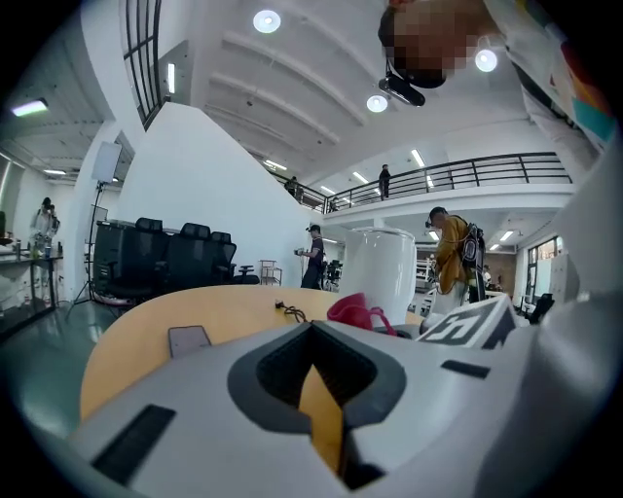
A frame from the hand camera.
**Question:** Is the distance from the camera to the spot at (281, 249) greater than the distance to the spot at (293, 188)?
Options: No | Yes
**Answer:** No

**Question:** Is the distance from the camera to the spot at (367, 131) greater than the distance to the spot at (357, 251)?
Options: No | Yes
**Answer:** Yes

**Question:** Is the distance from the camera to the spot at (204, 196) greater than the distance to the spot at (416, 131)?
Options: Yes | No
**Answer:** No

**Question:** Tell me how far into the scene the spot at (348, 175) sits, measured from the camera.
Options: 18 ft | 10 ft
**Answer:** 18 ft

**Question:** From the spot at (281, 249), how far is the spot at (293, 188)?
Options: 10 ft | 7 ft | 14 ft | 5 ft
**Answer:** 10 ft

